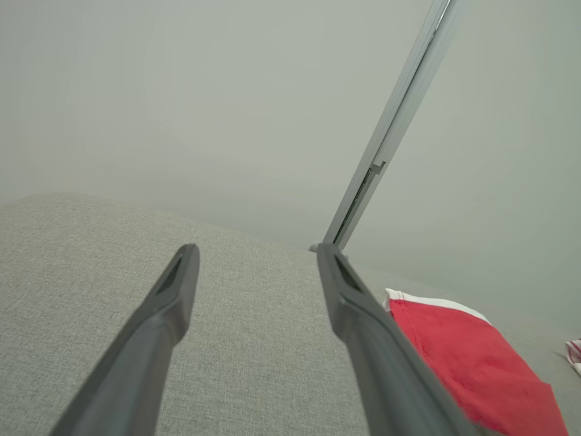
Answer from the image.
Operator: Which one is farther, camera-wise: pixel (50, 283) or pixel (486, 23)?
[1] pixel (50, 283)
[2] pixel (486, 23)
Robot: [2]
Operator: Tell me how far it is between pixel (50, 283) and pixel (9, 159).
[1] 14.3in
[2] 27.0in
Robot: [2]
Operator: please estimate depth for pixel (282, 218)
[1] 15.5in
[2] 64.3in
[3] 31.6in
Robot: [3]
